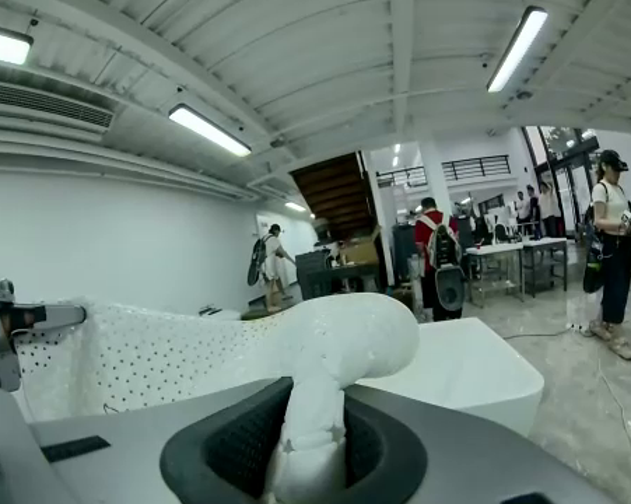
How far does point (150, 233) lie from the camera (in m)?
2.267

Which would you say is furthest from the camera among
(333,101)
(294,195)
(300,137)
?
(294,195)

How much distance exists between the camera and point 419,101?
2.335m

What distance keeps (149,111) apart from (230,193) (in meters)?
2.330

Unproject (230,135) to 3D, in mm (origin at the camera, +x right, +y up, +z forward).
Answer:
(-878, 1237, 2001)

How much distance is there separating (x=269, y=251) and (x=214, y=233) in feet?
3.222

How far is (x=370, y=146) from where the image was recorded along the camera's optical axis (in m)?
3.008

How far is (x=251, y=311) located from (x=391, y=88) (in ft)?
12.958

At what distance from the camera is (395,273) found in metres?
3.115

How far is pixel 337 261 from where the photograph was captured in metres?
3.149

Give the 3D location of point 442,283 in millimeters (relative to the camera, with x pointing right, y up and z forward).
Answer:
(1232, -287, 1868)

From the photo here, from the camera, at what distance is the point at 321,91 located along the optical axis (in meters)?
2.036

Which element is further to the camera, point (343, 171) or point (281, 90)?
point (343, 171)

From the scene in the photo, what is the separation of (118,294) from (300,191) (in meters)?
3.353

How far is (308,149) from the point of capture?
3185mm

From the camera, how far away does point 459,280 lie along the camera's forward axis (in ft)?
5.877

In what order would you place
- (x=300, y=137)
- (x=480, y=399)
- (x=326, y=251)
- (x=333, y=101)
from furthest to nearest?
(x=326, y=251)
(x=300, y=137)
(x=333, y=101)
(x=480, y=399)

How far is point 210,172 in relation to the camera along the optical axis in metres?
3.003

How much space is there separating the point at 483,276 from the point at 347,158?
2.856 meters

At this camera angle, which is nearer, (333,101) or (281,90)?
(281,90)

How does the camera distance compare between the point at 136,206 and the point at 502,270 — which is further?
the point at 502,270

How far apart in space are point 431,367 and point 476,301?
2502 millimetres

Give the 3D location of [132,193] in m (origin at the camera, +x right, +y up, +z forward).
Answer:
(-2.225, 0.757, 2.073)
